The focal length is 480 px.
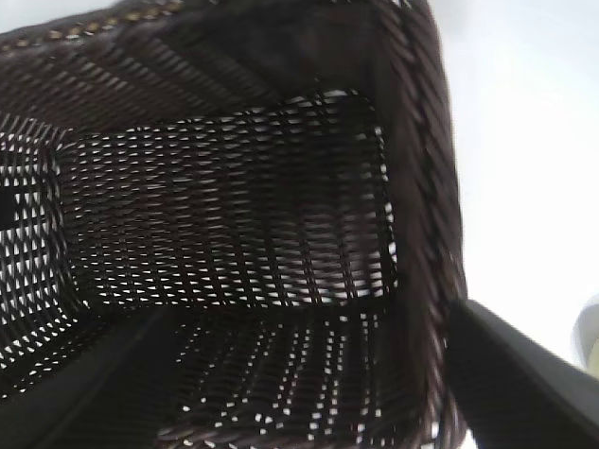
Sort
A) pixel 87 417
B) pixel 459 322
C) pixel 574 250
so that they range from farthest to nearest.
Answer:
pixel 574 250 > pixel 459 322 > pixel 87 417

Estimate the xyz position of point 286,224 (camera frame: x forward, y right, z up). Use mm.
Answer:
(293, -8, 0)

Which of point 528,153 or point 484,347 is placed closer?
point 484,347

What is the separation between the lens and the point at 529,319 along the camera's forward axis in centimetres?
30.0

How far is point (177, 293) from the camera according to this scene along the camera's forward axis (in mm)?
327

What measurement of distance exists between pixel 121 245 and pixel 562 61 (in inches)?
12.16

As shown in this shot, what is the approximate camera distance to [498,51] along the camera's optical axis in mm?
301

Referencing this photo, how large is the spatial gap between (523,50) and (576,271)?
138mm

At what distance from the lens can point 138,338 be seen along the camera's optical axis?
0.328 ft

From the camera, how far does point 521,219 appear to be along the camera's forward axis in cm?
30.0

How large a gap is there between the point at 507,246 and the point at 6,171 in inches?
12.56

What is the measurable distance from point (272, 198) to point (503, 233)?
14.5 cm

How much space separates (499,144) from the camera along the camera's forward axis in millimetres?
302

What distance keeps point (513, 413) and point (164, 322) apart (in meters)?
0.075

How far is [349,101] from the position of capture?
28.4cm

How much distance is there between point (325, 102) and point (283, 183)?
55 millimetres

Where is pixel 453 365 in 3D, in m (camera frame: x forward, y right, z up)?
(0.118, 0.037, -0.034)

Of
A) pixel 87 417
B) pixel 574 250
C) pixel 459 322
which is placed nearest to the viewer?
pixel 87 417

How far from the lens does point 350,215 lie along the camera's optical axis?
0.933 feet

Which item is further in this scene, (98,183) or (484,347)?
(98,183)

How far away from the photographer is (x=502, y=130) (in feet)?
0.987

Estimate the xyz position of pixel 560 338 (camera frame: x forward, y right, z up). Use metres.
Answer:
(0.296, 0.158, -0.069)

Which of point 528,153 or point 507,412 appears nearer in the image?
point 507,412
